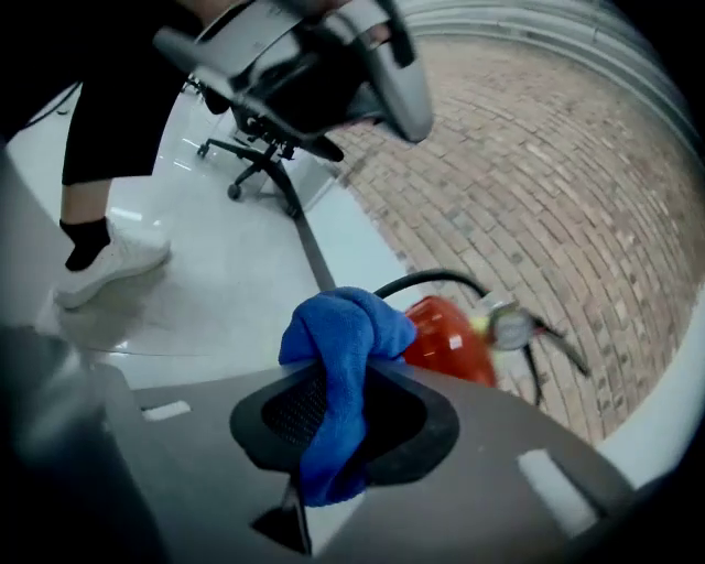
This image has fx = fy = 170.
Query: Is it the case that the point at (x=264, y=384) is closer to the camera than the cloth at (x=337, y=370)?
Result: Yes
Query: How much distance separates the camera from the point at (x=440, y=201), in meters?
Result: 0.52 meters
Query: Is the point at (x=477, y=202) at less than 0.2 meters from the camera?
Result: No
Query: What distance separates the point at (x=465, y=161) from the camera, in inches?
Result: 19 inches
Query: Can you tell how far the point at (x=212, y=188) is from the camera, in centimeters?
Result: 53 centimeters
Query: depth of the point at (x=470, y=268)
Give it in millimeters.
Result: 432 millimeters
